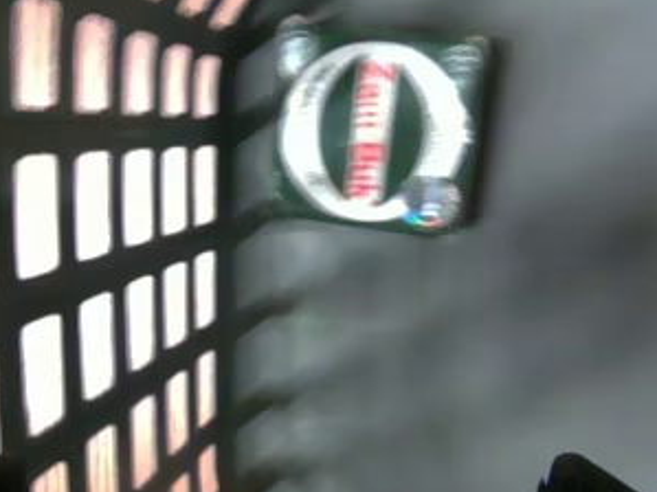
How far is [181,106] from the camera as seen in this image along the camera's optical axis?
210 millimetres

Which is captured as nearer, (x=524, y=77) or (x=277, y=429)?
(x=524, y=77)

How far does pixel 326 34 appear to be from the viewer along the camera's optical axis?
222 mm

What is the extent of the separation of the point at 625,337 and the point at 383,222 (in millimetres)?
92

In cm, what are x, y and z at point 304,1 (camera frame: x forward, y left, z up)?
(24.0, 0.9, 8.2)

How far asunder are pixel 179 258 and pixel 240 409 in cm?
7.6

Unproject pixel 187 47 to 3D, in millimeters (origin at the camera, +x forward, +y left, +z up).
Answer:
(209, 42, 59)

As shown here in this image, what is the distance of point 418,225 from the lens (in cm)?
22.5

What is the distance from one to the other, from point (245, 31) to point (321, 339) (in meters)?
0.111

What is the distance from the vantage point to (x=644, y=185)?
238 millimetres

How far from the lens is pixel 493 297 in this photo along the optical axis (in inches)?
9.81

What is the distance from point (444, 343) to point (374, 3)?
11.9cm

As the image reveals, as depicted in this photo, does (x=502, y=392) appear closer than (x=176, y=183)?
No

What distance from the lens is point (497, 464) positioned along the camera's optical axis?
25.7 centimetres

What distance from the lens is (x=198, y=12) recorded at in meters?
0.207

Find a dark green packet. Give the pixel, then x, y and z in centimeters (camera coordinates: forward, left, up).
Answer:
(381, 128), at (22.3, -1.6, 3.6)

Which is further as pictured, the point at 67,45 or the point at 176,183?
the point at 176,183

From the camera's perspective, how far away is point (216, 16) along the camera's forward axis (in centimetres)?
21.8
